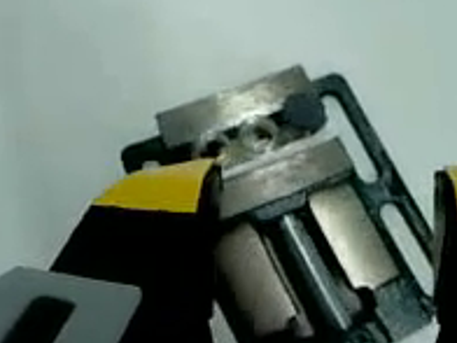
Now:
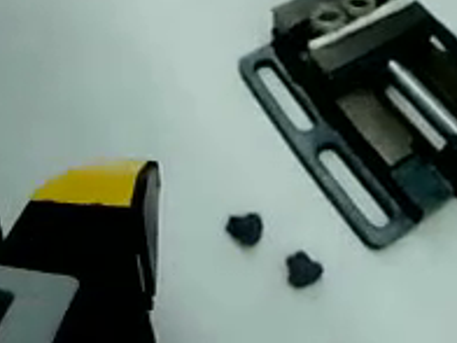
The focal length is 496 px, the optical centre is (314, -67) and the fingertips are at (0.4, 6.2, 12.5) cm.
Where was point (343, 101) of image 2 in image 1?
[225, 253]
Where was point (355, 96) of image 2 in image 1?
[240, 248]
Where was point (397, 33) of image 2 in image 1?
[302, 184]
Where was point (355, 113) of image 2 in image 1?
[235, 270]
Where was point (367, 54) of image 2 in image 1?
[260, 206]
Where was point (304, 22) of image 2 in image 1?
[189, 144]
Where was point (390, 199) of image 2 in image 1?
out of view
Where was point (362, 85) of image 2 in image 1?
[249, 233]
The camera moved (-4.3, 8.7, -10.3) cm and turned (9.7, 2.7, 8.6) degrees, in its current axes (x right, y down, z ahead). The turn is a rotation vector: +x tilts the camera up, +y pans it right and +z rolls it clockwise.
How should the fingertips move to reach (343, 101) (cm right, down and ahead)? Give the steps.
Same point in image 1: (225, 253)
Lens distortion: too large to triangulate
Depth by eye ≈ 26.8 cm
Right of the camera ≈ 1.7 cm
Down from the camera ≈ 9.5 cm
From the fingertips = (right, down, depth) - fingertips = (1.7, 9.5, 26.8) - (0.4, 6.2, 12.5) = (1.3, 3.3, 14.3) cm
Between the fingers? no
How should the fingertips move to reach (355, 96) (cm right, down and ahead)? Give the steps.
Same point in image 1: (240, 248)
Lens distortion: too large to triangulate
Depth by eye ≈ 27.1 cm
Right of the camera ≈ 2.3 cm
Down from the camera ≈ 9.3 cm
From the fingertips = (right, down, depth) - fingertips = (2.3, 9.3, 27.1) - (0.4, 6.2, 12.5) = (1.9, 3.1, 14.6) cm
Between the fingers? no
